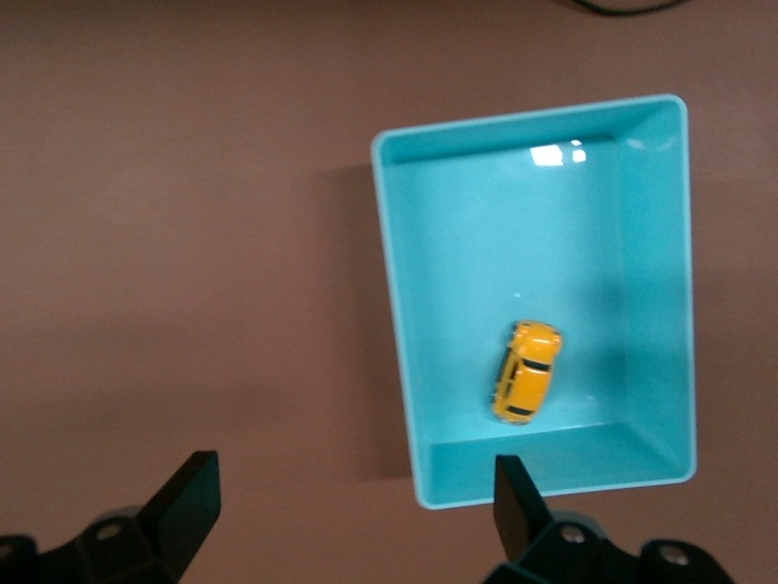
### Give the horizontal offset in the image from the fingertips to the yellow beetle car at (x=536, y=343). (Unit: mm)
right: 156

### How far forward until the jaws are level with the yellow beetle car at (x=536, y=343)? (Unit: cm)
29.6

